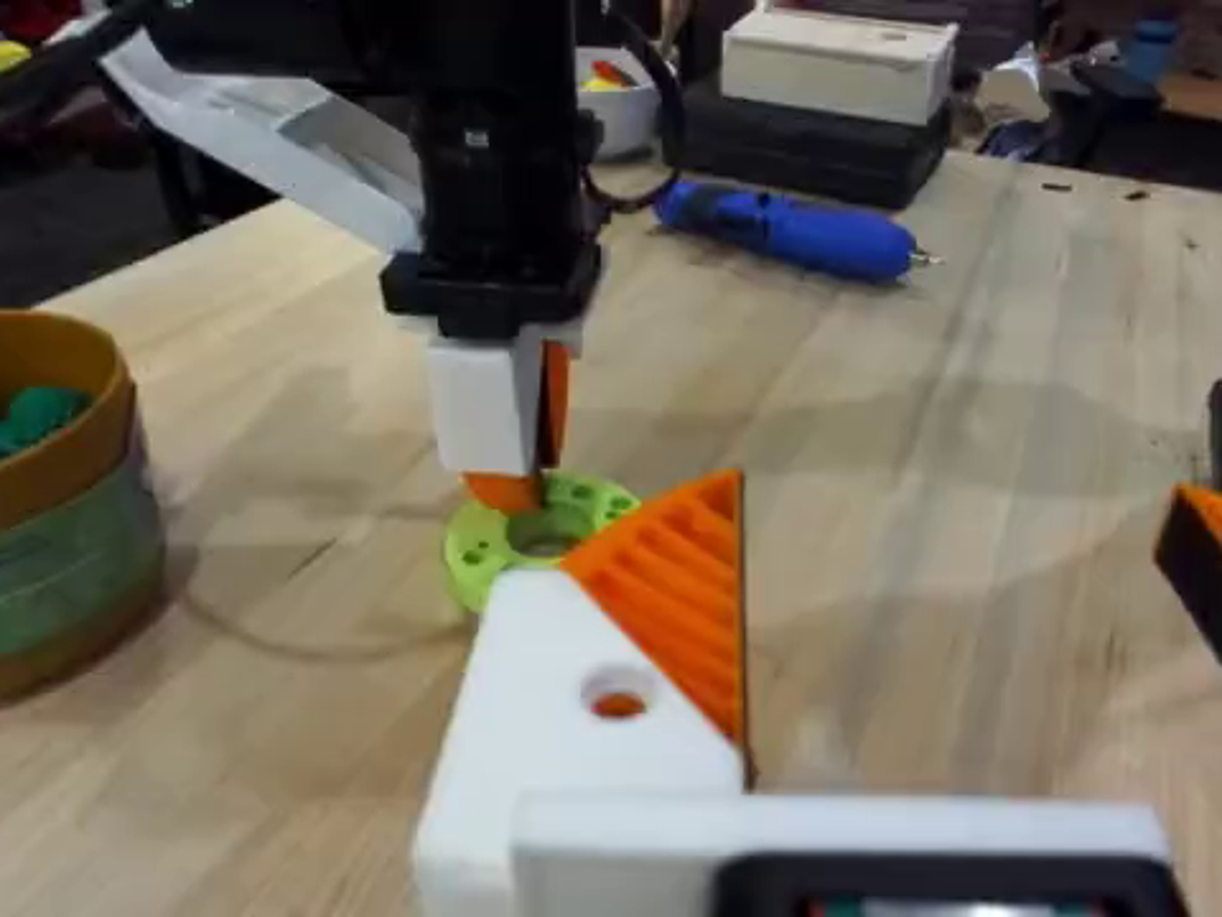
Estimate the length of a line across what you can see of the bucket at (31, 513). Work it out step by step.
Actual size ≈ 14.8 cm
Edge pixels: (48, 314), (48, 683)
Size in the image = 683 − 314 = 369 px
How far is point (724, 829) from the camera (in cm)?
10.1
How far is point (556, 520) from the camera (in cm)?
41.8
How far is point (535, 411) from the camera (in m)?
0.36
